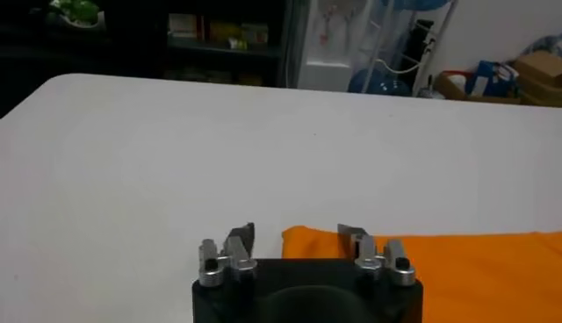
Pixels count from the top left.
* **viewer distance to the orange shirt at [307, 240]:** 22 centimetres
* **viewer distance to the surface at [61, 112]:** 30 centimetres
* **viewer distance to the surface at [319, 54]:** 147 centimetres
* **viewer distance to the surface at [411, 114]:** 39 centimetres
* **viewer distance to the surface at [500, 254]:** 23 centimetres
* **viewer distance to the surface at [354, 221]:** 24 centimetres
